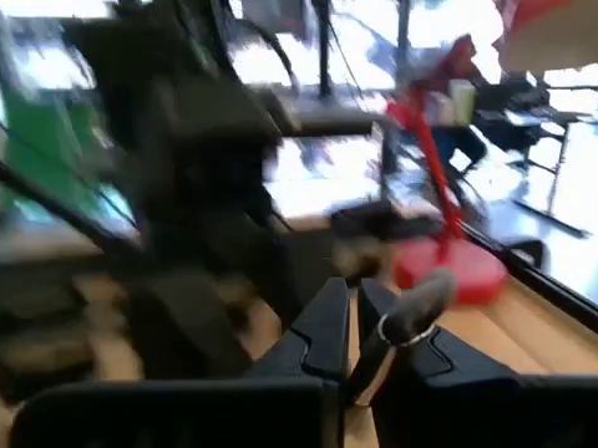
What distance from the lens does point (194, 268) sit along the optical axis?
0.589ft

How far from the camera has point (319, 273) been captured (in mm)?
188

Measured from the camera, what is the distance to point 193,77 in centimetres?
20.4

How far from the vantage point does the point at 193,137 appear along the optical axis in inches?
6.26

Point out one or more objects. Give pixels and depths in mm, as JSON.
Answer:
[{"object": "brush handle", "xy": [412, 310], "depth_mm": 70}]

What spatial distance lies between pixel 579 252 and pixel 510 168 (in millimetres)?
912

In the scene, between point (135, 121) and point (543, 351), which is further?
point (543, 351)

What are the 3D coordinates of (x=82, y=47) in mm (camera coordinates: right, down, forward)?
(-98, -80, 187)

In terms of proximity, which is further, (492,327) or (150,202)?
(492,327)

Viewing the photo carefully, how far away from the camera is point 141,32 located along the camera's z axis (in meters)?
0.189

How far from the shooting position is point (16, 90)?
2.751 metres

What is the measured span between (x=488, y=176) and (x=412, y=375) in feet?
11.526

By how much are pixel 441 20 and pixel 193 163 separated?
3496 mm

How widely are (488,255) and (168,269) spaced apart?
1.649 ft

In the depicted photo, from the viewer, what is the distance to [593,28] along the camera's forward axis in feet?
0.908

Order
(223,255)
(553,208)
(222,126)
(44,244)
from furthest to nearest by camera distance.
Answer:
(553,208) > (44,244) > (223,255) > (222,126)

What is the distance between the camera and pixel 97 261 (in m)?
0.600

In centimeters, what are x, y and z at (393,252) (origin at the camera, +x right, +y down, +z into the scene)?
(13.7, 4.0, 57.8)
